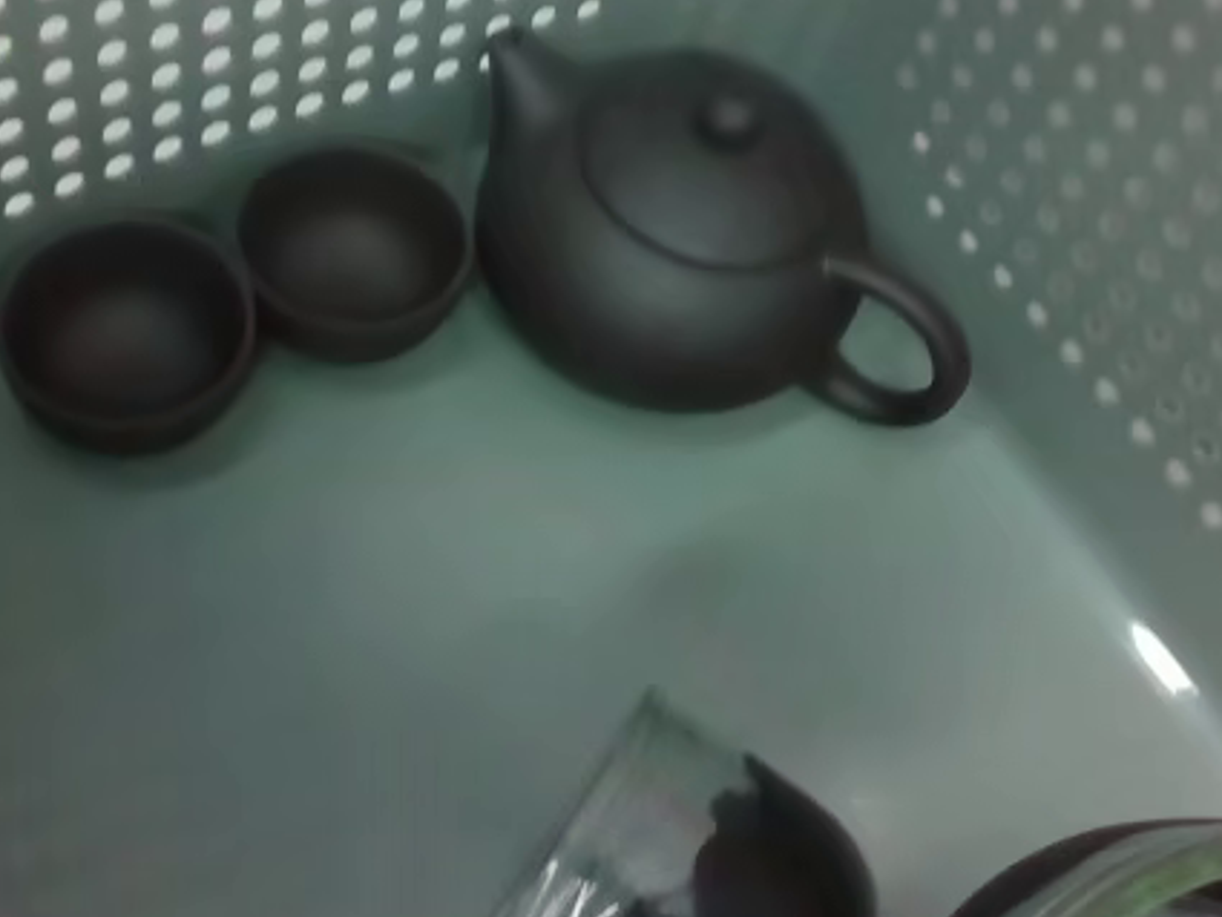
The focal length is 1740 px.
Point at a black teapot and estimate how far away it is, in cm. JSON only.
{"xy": [671, 217], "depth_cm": 33.1}
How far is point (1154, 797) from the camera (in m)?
0.331
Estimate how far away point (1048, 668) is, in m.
0.342
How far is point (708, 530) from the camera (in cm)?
34.6
